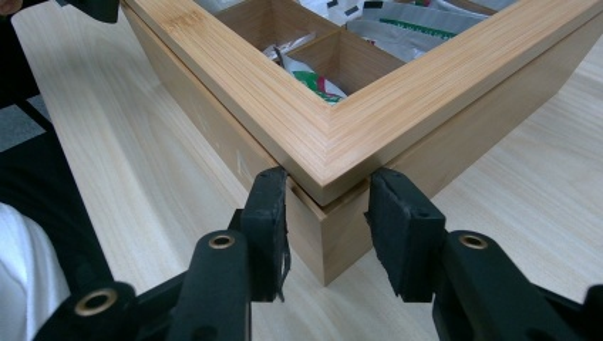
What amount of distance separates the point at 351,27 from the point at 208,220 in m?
0.138

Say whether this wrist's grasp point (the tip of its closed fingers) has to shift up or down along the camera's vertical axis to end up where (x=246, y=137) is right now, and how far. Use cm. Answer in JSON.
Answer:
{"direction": "up", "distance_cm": 1.8}

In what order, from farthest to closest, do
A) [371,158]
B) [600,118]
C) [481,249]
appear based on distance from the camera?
[600,118] > [371,158] > [481,249]

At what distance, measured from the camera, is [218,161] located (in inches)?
8.49

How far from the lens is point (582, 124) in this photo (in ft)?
0.691

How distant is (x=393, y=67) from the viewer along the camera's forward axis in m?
0.148

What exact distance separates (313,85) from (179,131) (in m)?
0.133

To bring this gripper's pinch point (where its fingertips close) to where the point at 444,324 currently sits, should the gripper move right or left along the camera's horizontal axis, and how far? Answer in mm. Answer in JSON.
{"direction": "right", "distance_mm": 23}

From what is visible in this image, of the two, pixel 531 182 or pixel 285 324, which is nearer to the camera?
pixel 285 324

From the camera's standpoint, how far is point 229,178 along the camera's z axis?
206mm

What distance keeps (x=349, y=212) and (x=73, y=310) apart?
0.069 m

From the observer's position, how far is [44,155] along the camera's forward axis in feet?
0.997

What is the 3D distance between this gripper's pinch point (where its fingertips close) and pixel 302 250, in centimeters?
5.2

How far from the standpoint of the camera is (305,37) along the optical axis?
183 mm

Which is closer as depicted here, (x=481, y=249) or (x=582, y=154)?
(x=481, y=249)

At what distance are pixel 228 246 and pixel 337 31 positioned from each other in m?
0.137

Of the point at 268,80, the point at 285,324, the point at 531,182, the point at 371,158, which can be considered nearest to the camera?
the point at 371,158

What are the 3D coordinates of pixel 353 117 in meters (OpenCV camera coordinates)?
(0.017, -0.017, 0.101)

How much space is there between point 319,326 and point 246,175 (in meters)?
0.083

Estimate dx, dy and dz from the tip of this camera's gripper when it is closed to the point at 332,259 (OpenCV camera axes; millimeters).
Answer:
(4, 29, 12)

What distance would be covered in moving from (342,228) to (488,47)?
0.308ft

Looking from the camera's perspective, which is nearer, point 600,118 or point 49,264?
point 49,264

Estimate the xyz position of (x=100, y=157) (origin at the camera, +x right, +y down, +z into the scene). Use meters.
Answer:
(-0.149, -0.010, 0.227)

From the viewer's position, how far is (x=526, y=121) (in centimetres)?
21.6

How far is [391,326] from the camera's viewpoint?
14.6 cm

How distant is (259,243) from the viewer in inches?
2.70

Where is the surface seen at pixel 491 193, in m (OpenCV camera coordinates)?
(0.114, 0.014, 0.184)
